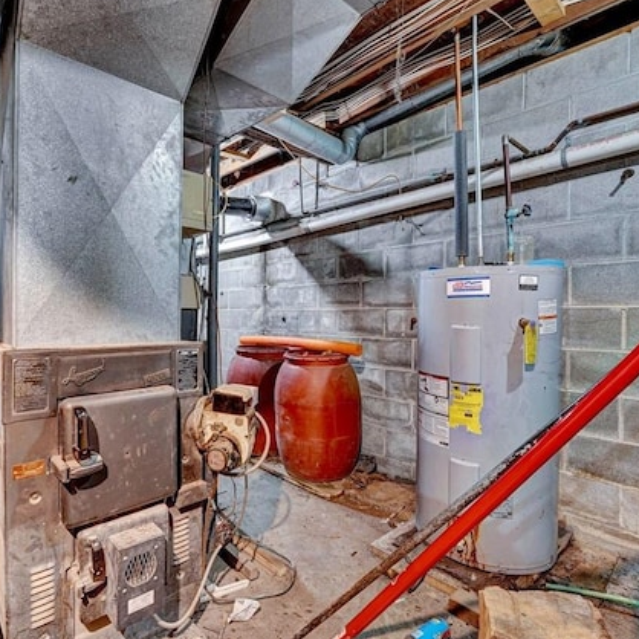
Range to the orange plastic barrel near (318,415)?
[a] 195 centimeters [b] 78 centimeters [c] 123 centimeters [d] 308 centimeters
d

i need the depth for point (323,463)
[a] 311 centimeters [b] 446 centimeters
a

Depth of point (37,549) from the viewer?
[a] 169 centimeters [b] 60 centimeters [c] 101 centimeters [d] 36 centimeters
a

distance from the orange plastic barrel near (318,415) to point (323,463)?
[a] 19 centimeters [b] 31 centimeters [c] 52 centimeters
b

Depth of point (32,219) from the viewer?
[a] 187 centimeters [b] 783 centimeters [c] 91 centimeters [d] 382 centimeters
a

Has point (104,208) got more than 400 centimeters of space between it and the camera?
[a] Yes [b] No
b

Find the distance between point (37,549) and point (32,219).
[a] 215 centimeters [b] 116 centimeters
b

